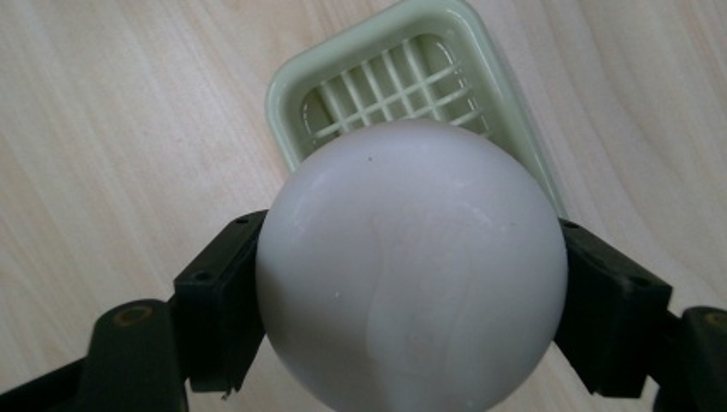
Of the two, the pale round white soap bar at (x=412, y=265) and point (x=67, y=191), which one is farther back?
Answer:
Point (x=67, y=191)
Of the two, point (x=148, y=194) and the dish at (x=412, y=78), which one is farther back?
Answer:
Point (x=148, y=194)
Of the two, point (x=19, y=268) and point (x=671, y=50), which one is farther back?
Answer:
Point (x=19, y=268)
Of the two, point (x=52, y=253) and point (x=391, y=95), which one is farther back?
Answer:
Point (x=52, y=253)
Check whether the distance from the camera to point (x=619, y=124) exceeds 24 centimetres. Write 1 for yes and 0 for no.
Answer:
0
